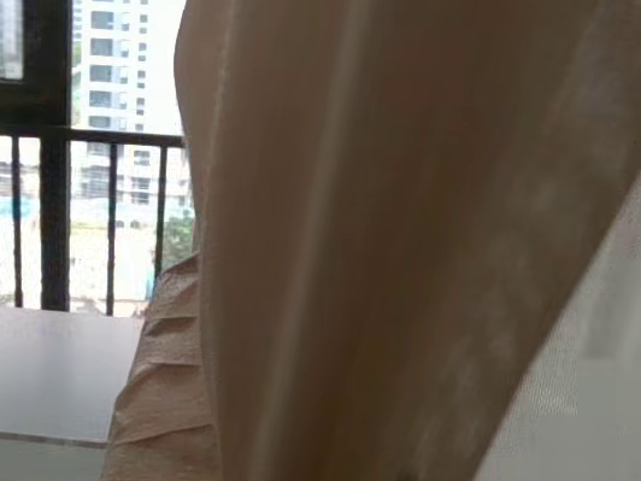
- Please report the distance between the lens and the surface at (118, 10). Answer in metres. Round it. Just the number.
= 1.73
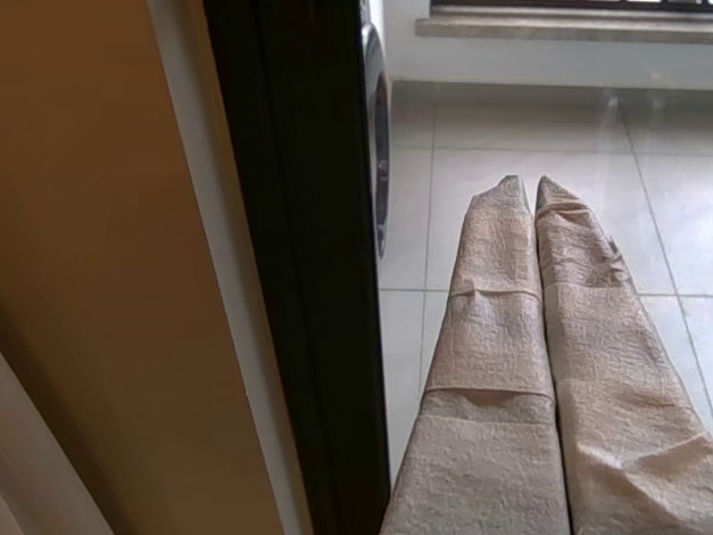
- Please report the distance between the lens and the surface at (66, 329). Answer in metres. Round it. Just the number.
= 0.64
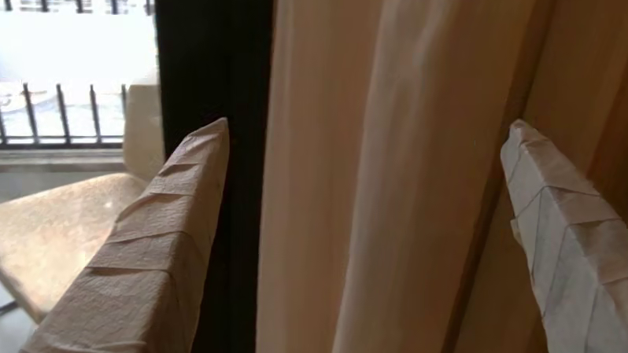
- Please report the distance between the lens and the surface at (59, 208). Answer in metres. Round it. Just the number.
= 1.56
